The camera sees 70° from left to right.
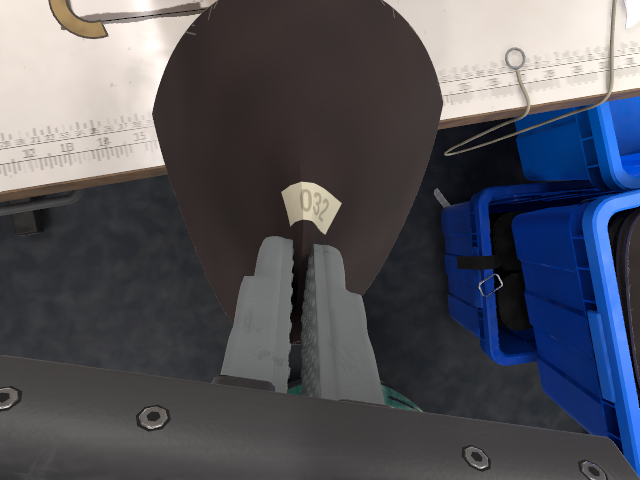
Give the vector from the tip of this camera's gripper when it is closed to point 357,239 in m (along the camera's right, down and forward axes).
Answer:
(0.026, -0.009, 0.050)

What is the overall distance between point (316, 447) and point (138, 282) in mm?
1081

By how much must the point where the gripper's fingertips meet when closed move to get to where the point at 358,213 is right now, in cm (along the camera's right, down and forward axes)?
(2.5, -2.1, 3.5)

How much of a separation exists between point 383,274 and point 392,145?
0.953m

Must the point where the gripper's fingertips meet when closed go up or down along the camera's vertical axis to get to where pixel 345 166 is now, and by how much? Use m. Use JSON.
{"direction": "up", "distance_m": 0.037}

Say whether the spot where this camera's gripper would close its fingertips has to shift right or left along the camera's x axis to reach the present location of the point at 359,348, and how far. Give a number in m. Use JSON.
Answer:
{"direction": "right", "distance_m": 0.018}

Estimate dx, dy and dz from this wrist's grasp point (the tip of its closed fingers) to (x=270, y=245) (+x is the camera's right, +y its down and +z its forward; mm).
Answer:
(-8, -7, -14)

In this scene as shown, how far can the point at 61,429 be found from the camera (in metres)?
0.062

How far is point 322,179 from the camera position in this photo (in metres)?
0.163

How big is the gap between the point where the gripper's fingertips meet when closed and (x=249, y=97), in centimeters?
7.0

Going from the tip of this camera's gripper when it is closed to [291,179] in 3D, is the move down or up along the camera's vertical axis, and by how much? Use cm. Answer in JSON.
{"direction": "up", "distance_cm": 3.0}

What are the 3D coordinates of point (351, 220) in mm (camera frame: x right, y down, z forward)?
(13, -8, 196)

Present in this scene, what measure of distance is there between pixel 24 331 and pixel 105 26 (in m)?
0.938

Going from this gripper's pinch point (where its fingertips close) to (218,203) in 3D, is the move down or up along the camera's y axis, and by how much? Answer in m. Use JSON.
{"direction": "up", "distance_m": 0.026}

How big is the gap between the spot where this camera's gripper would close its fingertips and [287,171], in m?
0.034

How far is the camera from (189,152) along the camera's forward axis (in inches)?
9.12

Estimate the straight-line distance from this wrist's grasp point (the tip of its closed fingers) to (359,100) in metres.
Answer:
0.072

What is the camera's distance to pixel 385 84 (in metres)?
0.200

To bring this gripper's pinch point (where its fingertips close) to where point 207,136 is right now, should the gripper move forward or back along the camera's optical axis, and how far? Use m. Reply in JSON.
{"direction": "forward", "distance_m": 0.042}

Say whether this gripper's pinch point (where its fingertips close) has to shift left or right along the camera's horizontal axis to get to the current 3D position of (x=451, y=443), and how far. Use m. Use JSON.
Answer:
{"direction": "right", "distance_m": 0.029}
